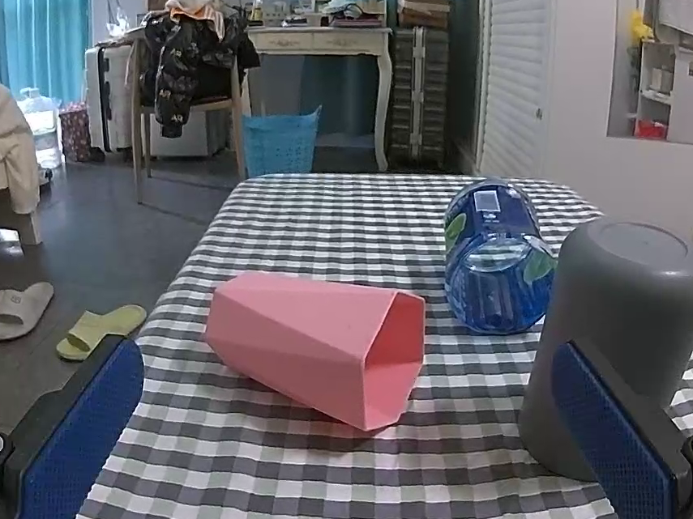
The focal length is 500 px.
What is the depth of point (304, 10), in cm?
251.5
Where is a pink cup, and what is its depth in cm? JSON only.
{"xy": [319, 350], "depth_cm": 19.8}
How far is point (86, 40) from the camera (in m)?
2.90
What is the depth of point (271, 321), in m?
0.22
